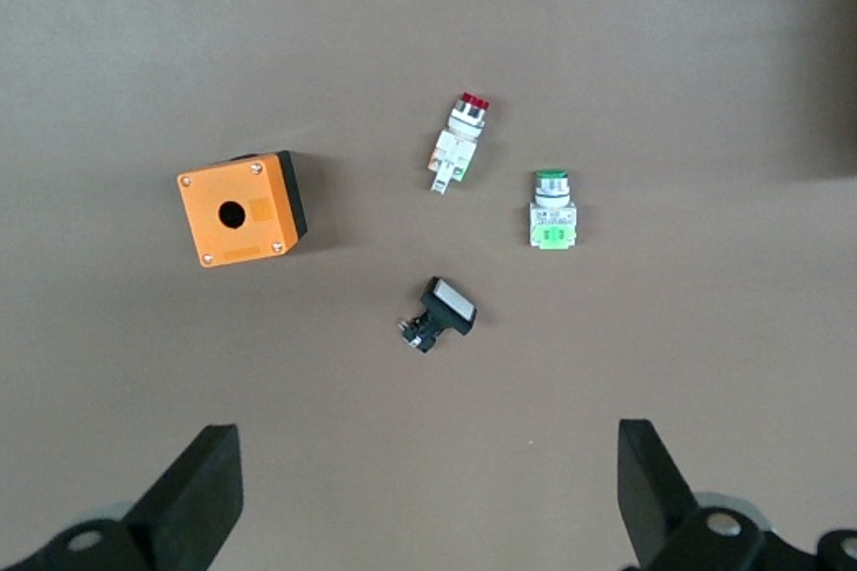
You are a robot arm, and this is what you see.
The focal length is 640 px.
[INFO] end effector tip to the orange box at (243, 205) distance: 14.9 inches
